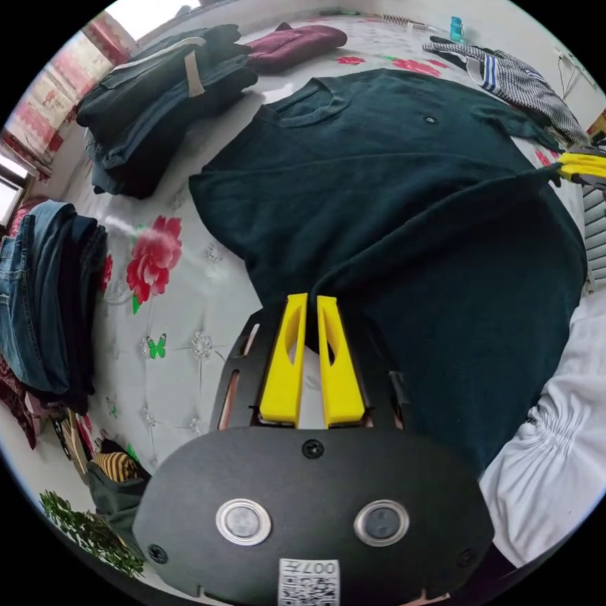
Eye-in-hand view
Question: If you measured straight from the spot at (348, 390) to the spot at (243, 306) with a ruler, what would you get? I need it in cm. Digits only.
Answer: 17

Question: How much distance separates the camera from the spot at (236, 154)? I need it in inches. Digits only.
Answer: 9

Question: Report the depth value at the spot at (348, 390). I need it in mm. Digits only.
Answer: 69

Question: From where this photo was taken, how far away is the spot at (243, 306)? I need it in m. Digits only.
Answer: 0.21

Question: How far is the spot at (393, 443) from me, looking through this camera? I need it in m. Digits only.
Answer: 0.05

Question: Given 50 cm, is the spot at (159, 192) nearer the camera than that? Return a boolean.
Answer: True

